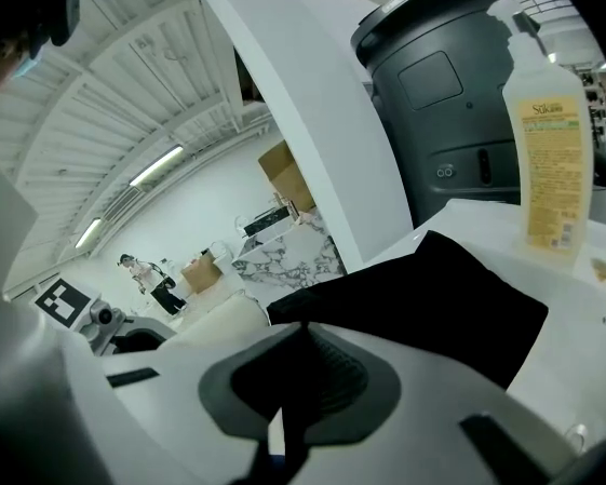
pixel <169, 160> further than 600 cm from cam No
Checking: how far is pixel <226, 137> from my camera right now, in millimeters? Around 3170 mm
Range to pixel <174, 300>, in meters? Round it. Around 2.68 m
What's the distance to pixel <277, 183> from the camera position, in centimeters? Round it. Around 157 cm
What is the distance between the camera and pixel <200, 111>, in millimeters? Around 1917 mm
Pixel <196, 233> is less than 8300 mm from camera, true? Yes
